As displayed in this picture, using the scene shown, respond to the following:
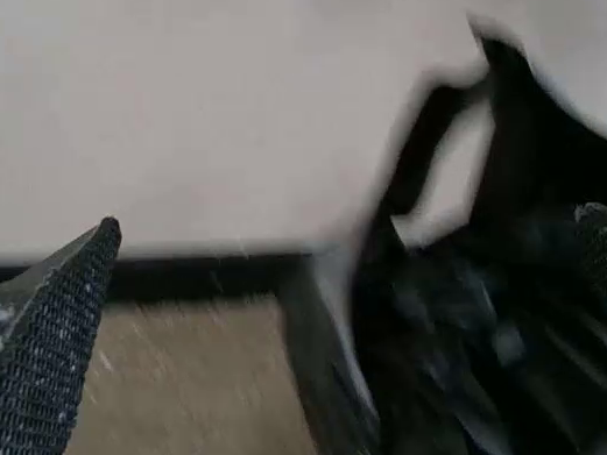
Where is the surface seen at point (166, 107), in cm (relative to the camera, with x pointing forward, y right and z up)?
(48.8, -11.9, 7.8)

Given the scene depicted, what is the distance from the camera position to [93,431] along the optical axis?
20.14 inches

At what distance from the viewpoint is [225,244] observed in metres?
0.578

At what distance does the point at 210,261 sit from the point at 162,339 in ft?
0.245

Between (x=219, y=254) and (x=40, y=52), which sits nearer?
(x=40, y=52)

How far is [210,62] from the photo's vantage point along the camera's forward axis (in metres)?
0.475

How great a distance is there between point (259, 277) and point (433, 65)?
0.788 ft

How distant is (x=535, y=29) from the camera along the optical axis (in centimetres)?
52.7

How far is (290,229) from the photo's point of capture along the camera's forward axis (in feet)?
1.929

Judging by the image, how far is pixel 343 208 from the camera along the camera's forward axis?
0.592 m

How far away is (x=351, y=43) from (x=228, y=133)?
125 mm

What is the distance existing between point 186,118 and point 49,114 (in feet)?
0.370

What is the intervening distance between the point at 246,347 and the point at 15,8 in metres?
0.314

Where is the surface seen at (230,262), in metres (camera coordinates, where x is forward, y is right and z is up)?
(0.586, -0.075, -0.026)

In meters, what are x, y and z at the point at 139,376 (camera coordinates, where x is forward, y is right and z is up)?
(0.548, -0.156, -0.106)

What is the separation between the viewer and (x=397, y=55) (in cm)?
51.1

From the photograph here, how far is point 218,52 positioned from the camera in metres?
0.473

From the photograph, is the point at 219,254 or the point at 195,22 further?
the point at 219,254

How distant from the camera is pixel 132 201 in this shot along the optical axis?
529 mm

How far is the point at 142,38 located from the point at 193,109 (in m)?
0.066
